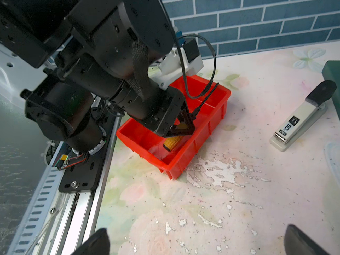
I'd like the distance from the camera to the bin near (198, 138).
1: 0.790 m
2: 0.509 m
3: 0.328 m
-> 3: 0.328 m
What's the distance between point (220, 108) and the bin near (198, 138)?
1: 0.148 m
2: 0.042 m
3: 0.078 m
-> 3: 0.078 m
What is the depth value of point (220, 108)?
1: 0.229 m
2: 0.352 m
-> 2: 0.352 m
